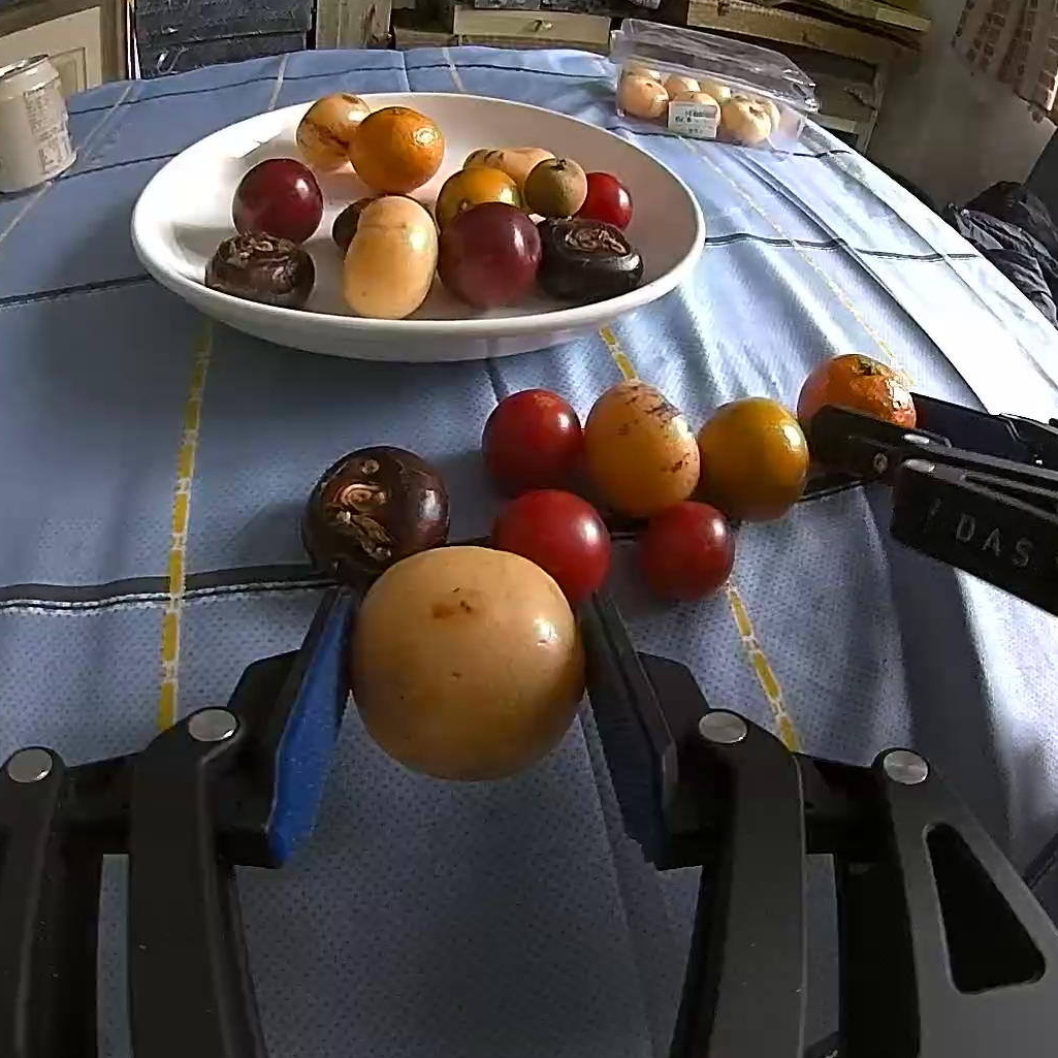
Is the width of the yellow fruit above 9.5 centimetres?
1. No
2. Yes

1. No

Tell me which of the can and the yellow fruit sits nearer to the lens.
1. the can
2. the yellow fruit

2. the yellow fruit

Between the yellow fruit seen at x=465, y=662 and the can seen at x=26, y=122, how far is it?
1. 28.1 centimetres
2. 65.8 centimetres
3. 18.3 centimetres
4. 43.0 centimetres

4. 43.0 centimetres

